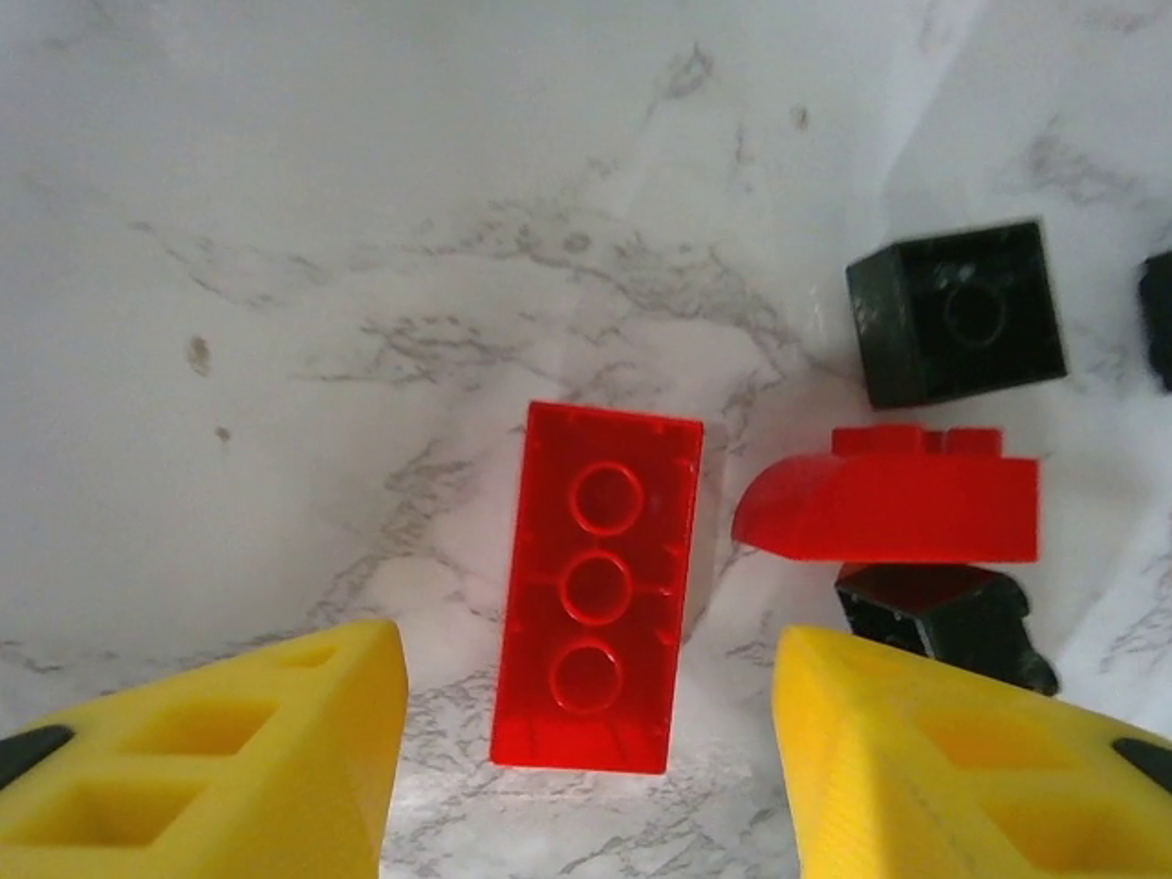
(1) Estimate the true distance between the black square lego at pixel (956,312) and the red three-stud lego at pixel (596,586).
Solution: 8.6 cm
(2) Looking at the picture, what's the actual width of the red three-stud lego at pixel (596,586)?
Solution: 3.2 cm
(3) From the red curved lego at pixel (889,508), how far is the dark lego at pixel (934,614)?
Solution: 2.1 cm
